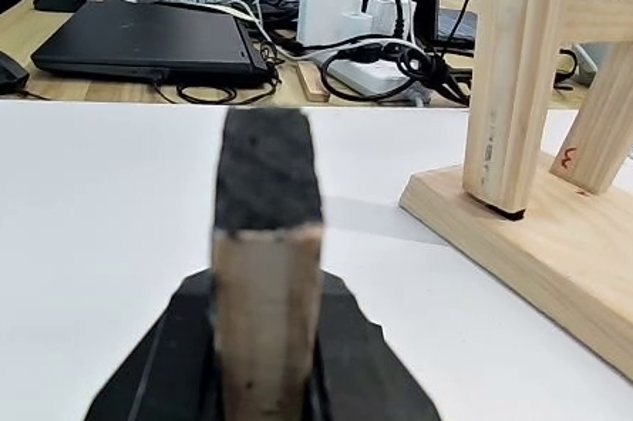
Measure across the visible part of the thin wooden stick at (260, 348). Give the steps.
True span ≈ 1.4 cm
Endpoints: (216, 346), (314, 351)
Apparent span = √((314 - 216)² + (351 - 346)²) = 98 px
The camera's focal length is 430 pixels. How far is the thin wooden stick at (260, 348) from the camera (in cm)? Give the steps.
Depth = focal length · true span / apparent span = 430 · 1.4 / 98 = 6.1 cm
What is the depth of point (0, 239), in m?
0.246
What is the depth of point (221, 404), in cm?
6.5
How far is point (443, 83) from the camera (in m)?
0.484
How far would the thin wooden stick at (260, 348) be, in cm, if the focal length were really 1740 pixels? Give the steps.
Depth = focal length · true span / apparent span = 1740 · 1.4 / 98 = 24.9 cm
